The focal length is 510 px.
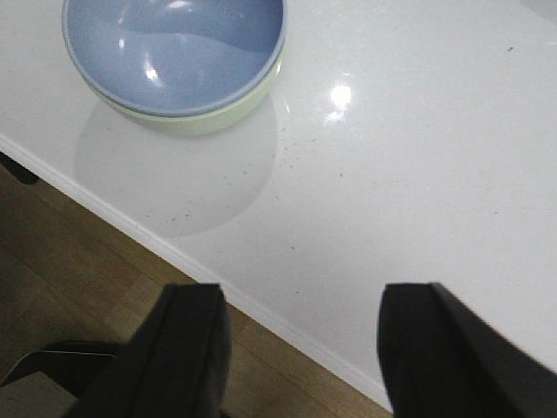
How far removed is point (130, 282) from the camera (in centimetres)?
110.2

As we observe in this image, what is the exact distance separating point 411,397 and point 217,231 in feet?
0.861

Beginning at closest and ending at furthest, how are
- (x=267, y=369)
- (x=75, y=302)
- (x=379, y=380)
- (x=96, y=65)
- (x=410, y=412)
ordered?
(x=410, y=412) → (x=379, y=380) → (x=96, y=65) → (x=267, y=369) → (x=75, y=302)

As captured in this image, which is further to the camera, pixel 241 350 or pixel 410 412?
pixel 241 350

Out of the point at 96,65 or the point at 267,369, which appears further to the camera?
the point at 267,369

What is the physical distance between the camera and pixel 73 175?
0.355 meters

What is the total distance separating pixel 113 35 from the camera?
1.130 feet

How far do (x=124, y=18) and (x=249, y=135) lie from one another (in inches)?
4.52

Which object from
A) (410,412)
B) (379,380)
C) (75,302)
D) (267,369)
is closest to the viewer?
(410,412)

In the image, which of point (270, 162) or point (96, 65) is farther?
point (270, 162)

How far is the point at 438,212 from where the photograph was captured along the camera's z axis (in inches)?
13.38

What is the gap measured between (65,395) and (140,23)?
0.693 m

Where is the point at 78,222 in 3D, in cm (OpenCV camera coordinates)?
(-43.9, 2.8, 115.3)

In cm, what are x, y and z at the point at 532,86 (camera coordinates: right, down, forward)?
(18.6, -9.0, 37.2)

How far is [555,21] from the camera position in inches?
15.45

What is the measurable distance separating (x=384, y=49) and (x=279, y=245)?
0.173m

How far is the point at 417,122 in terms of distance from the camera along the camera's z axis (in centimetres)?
36.4

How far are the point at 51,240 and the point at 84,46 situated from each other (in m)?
0.917

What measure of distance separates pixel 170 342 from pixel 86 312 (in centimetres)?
107.9

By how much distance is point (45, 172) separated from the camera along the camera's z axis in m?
0.357

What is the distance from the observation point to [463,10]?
0.398m

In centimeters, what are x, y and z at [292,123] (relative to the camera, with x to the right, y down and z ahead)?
(1.0, -6.1, 36.5)

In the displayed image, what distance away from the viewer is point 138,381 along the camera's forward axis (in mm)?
80
